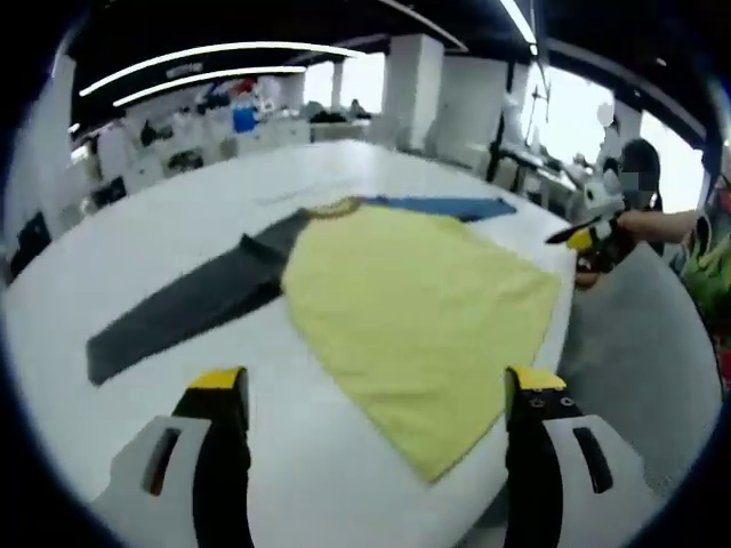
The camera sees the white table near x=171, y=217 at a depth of 404mm.
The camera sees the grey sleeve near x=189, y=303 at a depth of 234mm.
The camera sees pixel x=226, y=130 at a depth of 1700mm.
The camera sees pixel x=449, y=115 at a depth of 4077mm.
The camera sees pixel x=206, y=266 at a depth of 291mm.
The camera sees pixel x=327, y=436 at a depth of 153mm.
